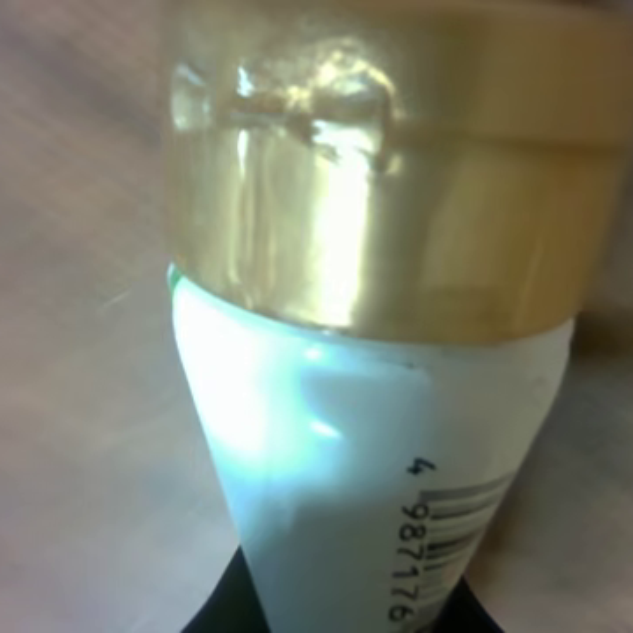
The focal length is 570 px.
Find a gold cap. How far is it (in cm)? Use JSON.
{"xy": [401, 132], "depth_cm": 8.7}
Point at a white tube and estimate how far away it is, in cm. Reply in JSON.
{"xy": [389, 500], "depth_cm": 7.5}
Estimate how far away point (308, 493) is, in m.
0.076
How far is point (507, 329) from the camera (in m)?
0.097
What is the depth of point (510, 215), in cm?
9.0
